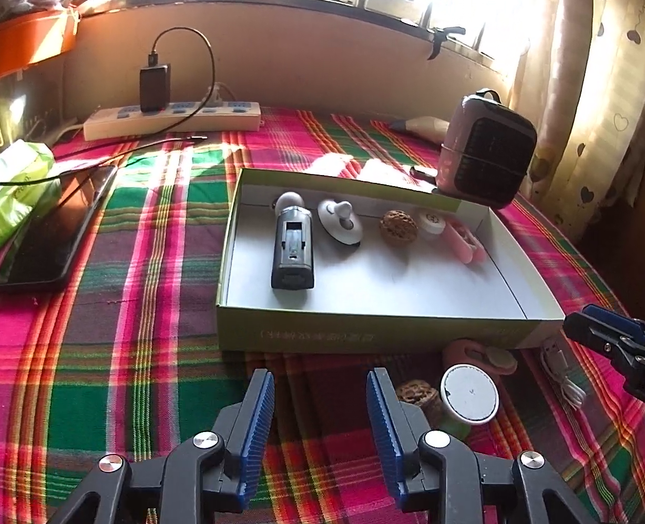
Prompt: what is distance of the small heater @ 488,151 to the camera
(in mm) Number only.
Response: 323

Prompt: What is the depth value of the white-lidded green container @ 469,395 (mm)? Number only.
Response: 135

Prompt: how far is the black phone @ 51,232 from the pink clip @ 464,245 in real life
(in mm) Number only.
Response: 352

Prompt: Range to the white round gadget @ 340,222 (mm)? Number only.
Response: 243

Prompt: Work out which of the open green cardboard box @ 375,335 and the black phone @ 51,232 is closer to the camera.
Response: open green cardboard box

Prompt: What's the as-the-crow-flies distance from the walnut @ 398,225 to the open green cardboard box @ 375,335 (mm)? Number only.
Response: 111

